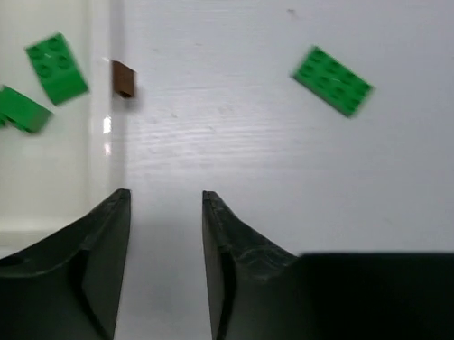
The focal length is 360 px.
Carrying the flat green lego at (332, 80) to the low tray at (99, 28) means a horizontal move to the left in the frame.
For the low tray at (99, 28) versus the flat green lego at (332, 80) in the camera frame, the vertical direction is up.
